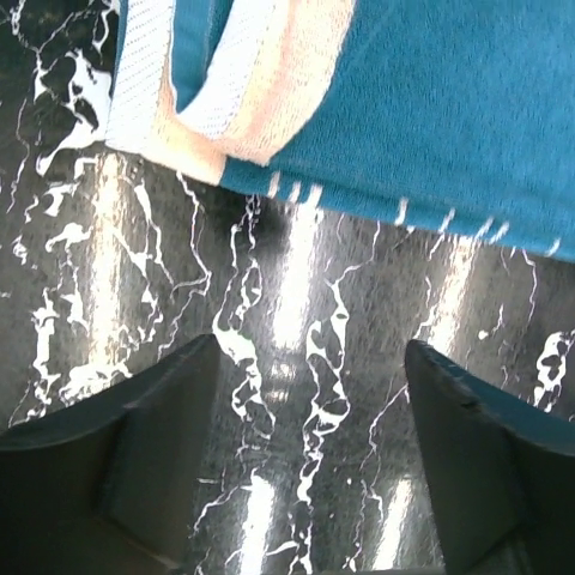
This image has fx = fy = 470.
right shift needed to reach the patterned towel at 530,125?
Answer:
yes
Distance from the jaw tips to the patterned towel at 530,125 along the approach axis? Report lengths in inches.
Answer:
5.7 inches
